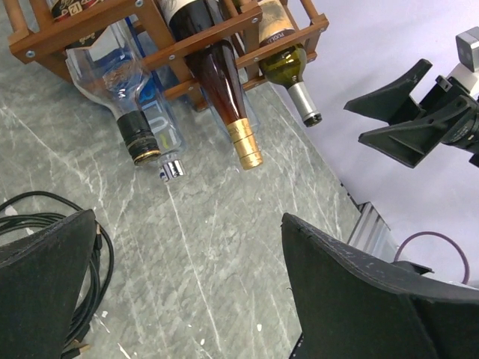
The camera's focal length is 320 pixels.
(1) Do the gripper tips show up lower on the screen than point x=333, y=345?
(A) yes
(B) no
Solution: (B) no
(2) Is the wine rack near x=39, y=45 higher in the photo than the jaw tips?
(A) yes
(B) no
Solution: (A) yes
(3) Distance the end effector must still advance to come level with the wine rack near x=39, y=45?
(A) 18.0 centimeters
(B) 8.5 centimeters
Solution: (A) 18.0 centimeters
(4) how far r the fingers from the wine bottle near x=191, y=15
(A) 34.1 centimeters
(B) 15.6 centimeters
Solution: (A) 34.1 centimeters
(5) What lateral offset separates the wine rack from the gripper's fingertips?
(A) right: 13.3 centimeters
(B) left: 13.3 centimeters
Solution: (B) left: 13.3 centimeters
